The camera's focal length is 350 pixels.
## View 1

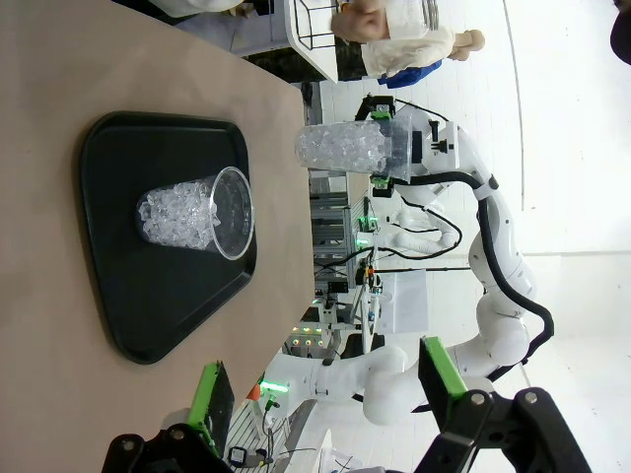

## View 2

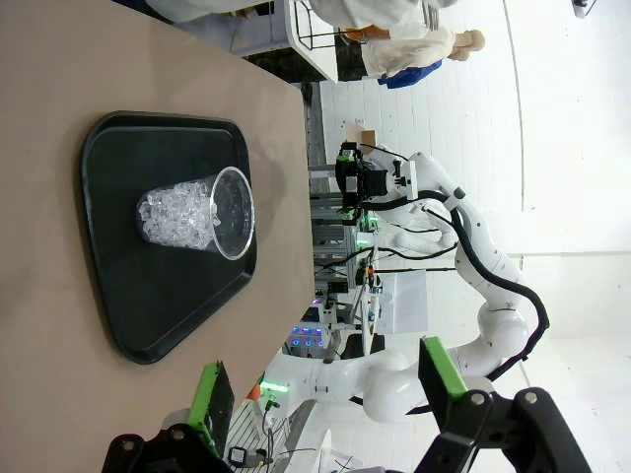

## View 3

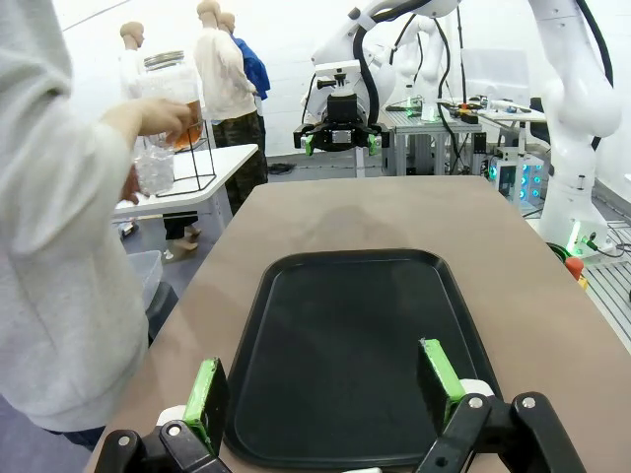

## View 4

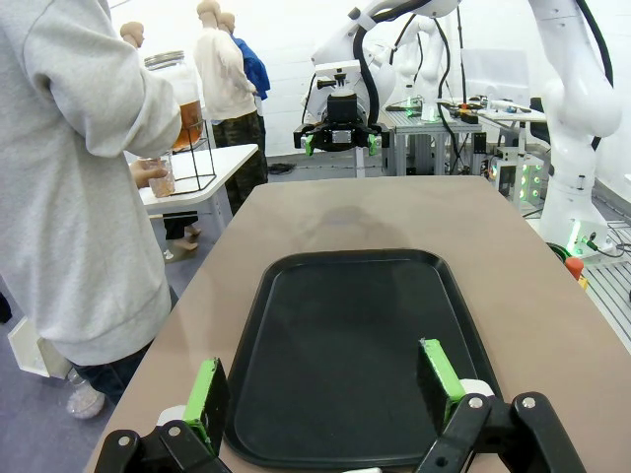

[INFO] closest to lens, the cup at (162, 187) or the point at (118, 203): the point at (118, 203)
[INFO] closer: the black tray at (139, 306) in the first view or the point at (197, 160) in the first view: the black tray at (139, 306) in the first view
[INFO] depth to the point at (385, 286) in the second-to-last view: 19.0 inches
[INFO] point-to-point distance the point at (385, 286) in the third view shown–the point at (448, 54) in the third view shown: 83.6 inches
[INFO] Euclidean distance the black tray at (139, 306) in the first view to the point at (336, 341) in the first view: 132.8 inches
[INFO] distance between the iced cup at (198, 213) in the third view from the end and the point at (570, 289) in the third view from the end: 162.4 inches
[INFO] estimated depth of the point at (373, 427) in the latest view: 11.8 inches
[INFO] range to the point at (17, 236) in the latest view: 12.3 inches
